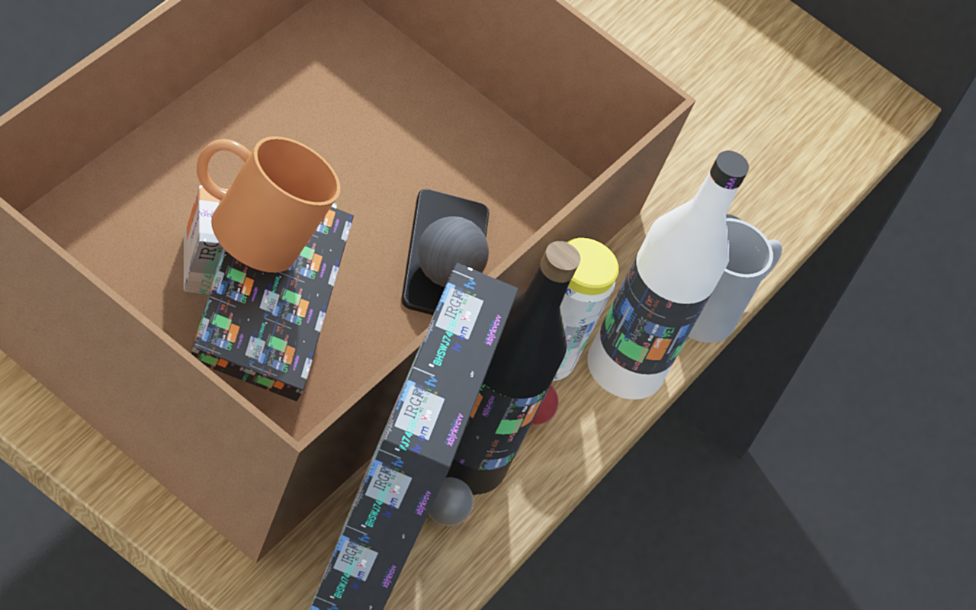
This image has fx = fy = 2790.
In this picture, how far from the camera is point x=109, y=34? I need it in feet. 11.9
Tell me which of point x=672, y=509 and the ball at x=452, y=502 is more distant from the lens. point x=672, y=509
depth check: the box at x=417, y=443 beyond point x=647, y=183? No.
